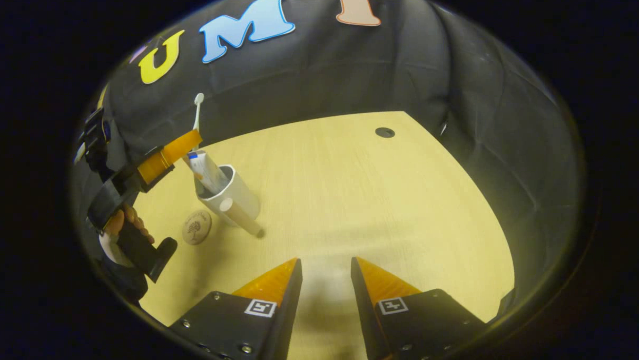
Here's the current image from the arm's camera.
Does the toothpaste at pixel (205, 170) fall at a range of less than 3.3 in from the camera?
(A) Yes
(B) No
B
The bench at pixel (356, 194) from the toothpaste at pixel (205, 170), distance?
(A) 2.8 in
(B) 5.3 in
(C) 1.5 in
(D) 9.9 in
D
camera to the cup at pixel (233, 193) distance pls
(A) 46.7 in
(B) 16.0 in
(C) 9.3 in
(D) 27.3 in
C
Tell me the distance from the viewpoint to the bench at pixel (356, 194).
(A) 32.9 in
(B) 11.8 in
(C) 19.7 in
B
